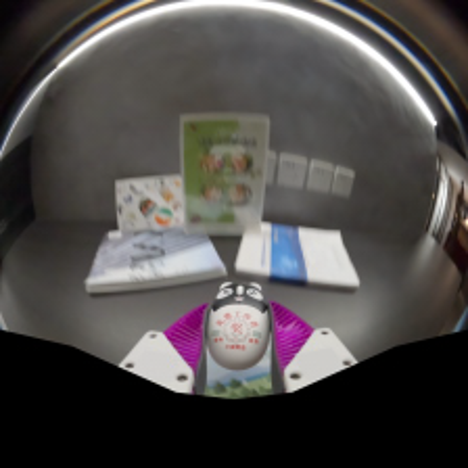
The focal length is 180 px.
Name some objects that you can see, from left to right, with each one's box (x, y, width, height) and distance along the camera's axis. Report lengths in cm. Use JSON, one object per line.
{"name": "white and blue book", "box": [86, 228, 140, 64], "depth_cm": 36.1}
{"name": "white illustrated card", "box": [115, 176, 69, 56], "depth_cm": 48.4}
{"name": "green and white sign", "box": [182, 115, 88, 119], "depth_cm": 41.7}
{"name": "white and blue book", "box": [236, 224, 123, 64], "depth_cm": 43.3}
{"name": "white wall socket", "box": [265, 150, 13, 34], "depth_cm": 49.9}
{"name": "white wall socket", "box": [278, 153, 29, 35], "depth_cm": 51.0}
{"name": "white wall socket", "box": [307, 159, 27, 33], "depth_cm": 52.6}
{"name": "white wall socket", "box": [332, 167, 23, 31], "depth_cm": 52.4}

